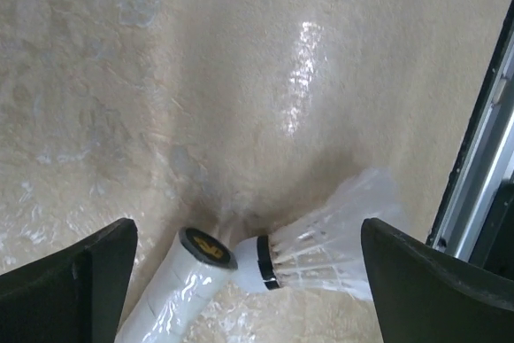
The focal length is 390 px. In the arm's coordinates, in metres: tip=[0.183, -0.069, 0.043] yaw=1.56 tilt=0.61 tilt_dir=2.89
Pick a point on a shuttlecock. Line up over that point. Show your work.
Shuttlecock: at (307, 256)
Where the gripper would land: (236, 193)
Error right in the image ≈ 0.025 m
Error up in the image ≈ -0.017 m
Image right, in the arm's axes = (cos(yaw), sin(yaw)) = (cos(1.56), sin(1.56)) = (0.011, 1.000)
Image up, in the arm's axes = (-sin(yaw), cos(yaw)) = (-1.000, 0.011)
Move = error right · image right + error up · image up = 0.025 · (0.011, 1.000) + (-0.017) · (-1.000, 0.011) = (0.017, 0.025) m
New position = tip + move = (0.183, -0.069) + (0.017, 0.025) = (0.200, -0.044) m
Distance to move = √(0.017² + 0.025²) = 0.030 m
Lined up before moving (within 0.02 m)? 0.030 ≥ 0.02, so no
